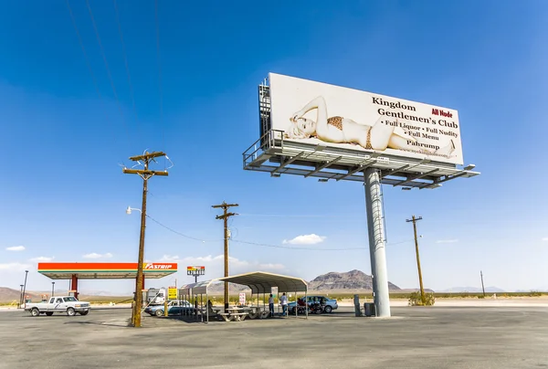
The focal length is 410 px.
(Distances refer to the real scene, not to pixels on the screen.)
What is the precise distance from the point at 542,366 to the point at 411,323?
44.7 feet

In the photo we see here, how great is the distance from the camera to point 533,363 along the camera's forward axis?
10.1 metres

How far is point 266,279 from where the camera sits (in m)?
33.0

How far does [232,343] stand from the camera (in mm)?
15359

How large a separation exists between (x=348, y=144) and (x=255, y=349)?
17.7 metres

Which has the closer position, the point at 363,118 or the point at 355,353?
the point at 355,353

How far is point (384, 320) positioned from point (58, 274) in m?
46.4

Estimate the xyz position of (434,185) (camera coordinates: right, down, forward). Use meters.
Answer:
(12.72, 0.11, 32.62)

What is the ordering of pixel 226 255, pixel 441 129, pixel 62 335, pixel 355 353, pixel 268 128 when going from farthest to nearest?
pixel 226 255, pixel 441 129, pixel 268 128, pixel 62 335, pixel 355 353

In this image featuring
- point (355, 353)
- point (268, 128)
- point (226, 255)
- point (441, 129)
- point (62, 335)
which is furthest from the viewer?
point (226, 255)

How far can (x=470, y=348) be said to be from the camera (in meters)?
13.0

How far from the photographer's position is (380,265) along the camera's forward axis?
92.7 ft

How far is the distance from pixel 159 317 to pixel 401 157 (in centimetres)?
2319

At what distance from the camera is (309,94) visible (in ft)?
90.8

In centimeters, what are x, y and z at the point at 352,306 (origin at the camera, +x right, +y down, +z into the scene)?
(937, 1463, 4931)

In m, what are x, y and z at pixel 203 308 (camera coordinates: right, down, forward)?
(-5.40, 9.45, 31.38)

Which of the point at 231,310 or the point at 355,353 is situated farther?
the point at 231,310

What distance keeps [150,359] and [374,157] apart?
21.2 metres

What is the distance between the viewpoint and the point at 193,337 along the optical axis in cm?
1783

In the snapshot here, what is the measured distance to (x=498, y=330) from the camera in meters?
18.7

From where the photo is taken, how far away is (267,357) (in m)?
12.0

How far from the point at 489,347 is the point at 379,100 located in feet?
67.3

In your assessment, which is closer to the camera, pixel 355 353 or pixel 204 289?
pixel 355 353
